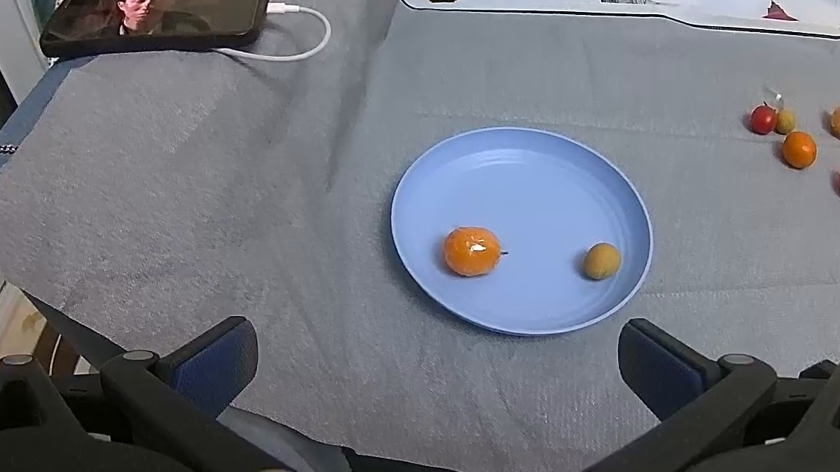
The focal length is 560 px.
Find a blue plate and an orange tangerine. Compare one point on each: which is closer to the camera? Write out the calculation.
Blue plate: at (525, 168), depth ≈ 46.8 cm
Orange tangerine: at (471, 252), depth ≈ 38.3 cm
Depths: 38.3 < 46.8
Closer: orange tangerine
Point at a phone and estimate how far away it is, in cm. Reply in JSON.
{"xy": [159, 16], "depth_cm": 32.5}
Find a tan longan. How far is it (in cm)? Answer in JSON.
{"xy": [601, 261], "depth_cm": 39.1}
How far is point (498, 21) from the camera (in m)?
0.648
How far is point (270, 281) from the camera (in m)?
0.304
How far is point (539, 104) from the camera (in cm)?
54.3
